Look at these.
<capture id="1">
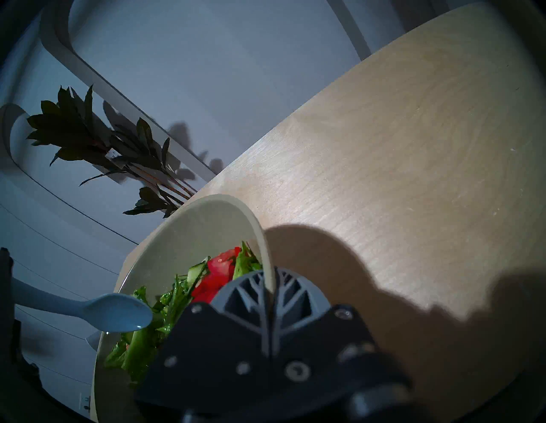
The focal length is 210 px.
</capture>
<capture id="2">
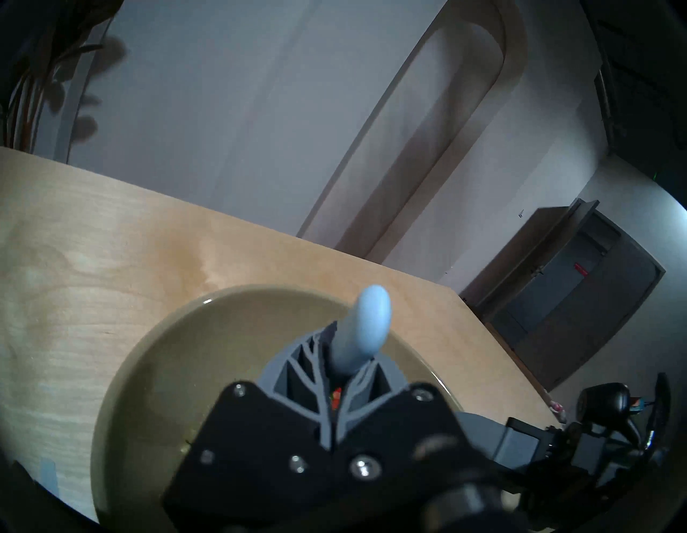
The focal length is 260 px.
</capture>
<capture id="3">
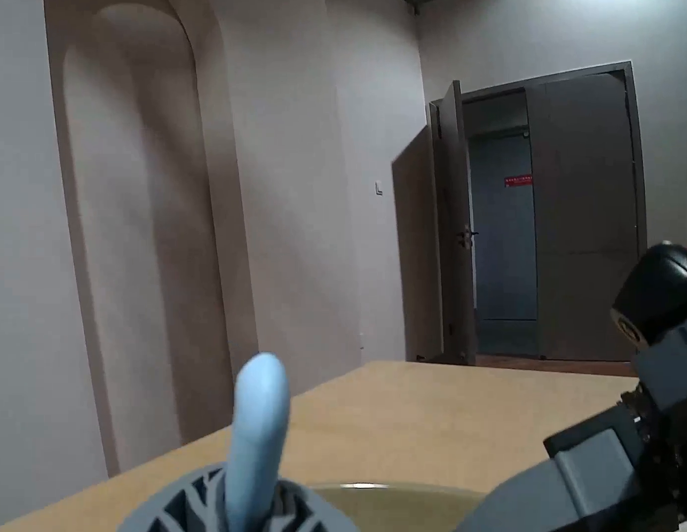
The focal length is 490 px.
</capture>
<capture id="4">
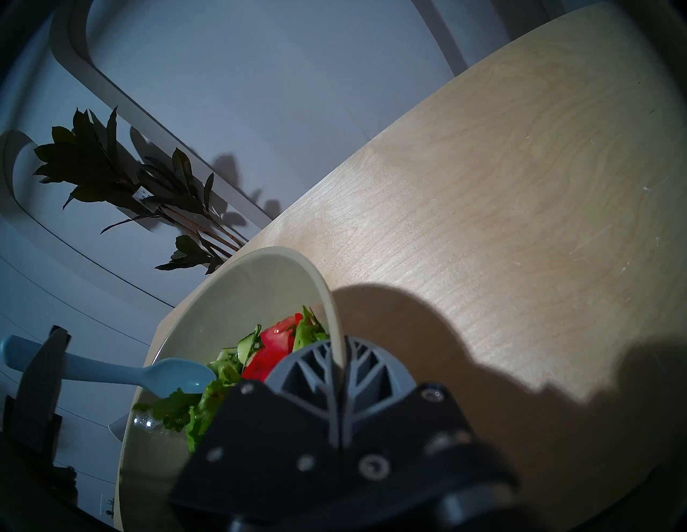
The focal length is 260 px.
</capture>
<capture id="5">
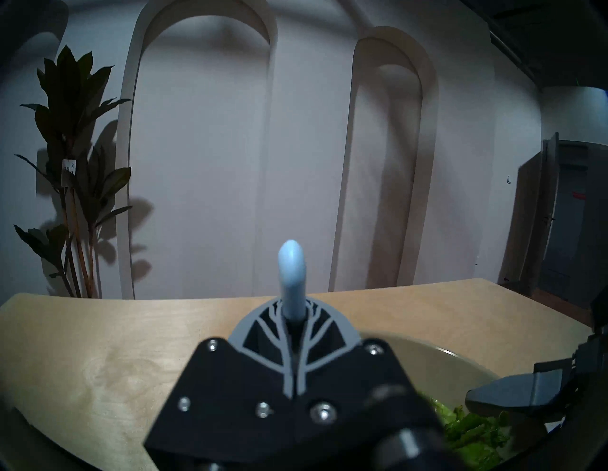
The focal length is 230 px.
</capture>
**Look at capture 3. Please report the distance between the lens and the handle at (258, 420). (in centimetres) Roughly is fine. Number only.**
9

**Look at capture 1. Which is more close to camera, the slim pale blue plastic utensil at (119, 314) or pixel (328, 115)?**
slim pale blue plastic utensil at (119, 314)

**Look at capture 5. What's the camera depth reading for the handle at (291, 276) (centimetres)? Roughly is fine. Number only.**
9

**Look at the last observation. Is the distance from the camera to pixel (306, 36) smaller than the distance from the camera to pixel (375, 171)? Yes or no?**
Yes

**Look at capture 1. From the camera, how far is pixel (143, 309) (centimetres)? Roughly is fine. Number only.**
15

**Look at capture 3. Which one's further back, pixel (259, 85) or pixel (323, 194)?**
pixel (323, 194)

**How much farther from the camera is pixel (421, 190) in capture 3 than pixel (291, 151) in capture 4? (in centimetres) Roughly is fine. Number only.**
279

